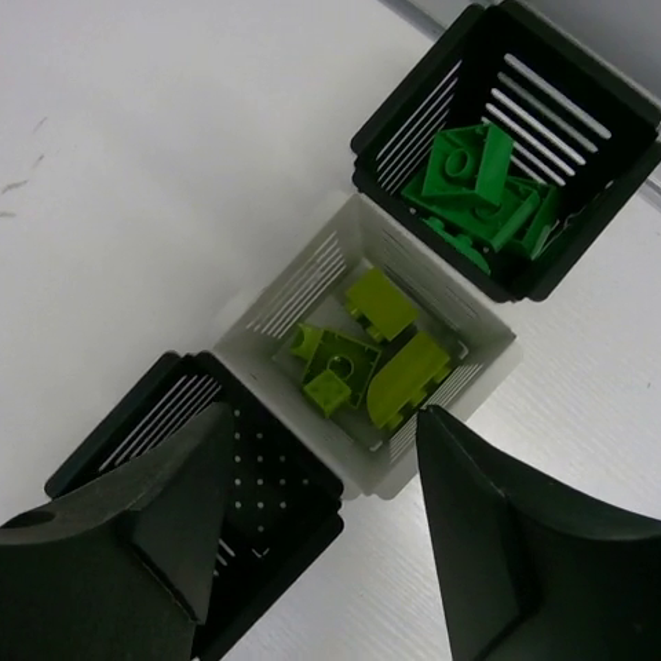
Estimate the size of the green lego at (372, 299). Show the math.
Real span ≈ 3.2 cm
Opposite edges: (355, 281), (401, 330)
Span in pixels = √((401 - 355)² + (330 - 281)²) = 67 px
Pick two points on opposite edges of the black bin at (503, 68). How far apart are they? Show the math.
Real span ≈ 8.6 cm
Opposite edges: (428, 244), (586, 53)
Span in pixels = √((586 - 428)² + (244 - 53)²) = 248 px
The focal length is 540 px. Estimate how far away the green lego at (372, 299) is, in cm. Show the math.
Distance = focal length · real span / span in pixels = 540 · 3.2 / 67 = 25.8 cm
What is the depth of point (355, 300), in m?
0.26
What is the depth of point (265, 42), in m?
0.31
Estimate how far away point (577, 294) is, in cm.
28.2
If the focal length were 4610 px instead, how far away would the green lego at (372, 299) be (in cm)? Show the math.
Distance = focal length · real span / span in pixels = 4610 · 3.2 / 67 = 220.2 cm
